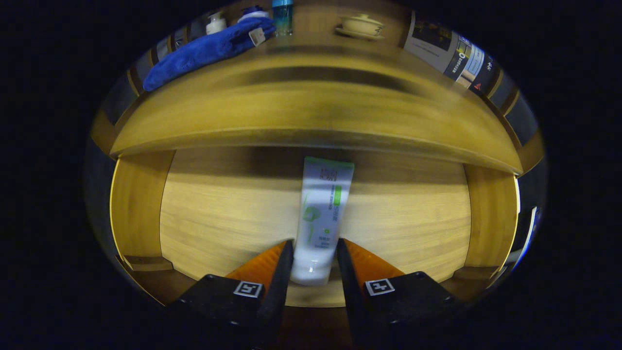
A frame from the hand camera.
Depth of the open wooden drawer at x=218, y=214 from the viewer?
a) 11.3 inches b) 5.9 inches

b) 5.9 inches

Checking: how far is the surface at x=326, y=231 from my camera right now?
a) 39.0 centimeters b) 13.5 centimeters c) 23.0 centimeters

b) 13.5 centimeters

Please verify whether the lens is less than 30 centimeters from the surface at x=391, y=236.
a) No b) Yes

b) Yes

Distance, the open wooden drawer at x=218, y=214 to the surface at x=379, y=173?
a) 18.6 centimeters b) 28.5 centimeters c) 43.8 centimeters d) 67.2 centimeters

a) 18.6 centimeters

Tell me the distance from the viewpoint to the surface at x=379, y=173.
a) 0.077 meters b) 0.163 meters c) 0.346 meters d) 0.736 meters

b) 0.163 meters

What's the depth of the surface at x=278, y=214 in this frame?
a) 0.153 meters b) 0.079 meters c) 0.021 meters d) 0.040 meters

a) 0.153 meters

